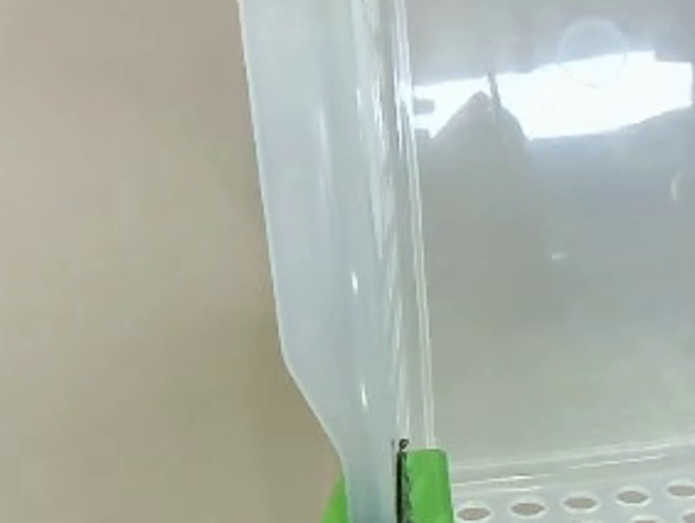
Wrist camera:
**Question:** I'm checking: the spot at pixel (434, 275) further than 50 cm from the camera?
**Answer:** Nope

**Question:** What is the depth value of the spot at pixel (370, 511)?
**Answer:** 11.6 cm

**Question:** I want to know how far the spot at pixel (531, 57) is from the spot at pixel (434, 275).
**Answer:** 5.7 cm

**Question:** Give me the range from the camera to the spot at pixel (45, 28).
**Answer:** 20.8 cm

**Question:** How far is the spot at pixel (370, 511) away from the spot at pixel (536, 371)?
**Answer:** 11.9 cm

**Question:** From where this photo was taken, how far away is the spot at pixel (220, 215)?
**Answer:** 21.9 cm

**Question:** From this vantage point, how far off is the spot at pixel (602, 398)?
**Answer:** 22.7 cm

